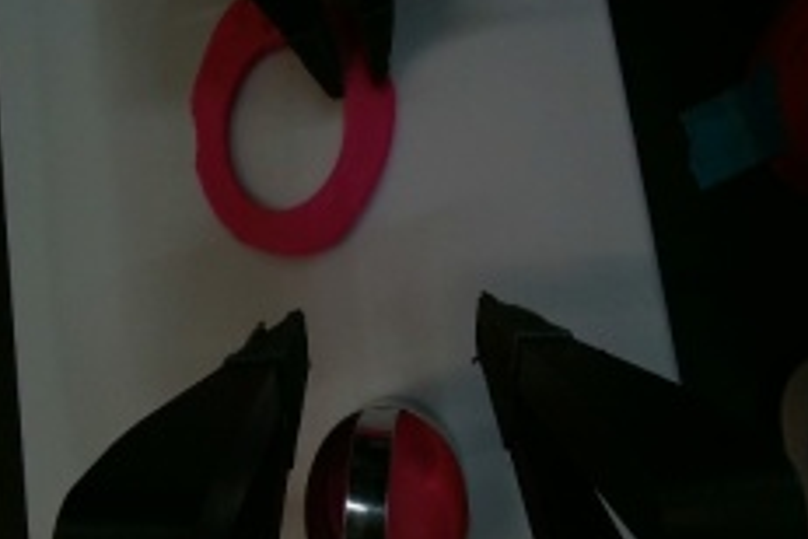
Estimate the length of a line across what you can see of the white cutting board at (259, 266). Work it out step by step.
Real size ~ 24.8 cm
Opposite edges: (15, 284), (647, 238)
Apparent size = sqrt((647 - 15)**2 + (284 - 238)**2) = 634 px
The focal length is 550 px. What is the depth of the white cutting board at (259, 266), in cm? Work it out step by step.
Distance from the camera = focal length * real size / apparent size = 550 * 24.8 / 634 = 21.5 cm
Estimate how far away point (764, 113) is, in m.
0.180
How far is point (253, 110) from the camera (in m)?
0.217
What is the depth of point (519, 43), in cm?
20.2
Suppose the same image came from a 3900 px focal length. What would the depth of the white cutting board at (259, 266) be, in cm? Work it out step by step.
Distance from the camera = focal length * real size / apparent size = 3900 * 24.8 / 634 = 152.6 cm
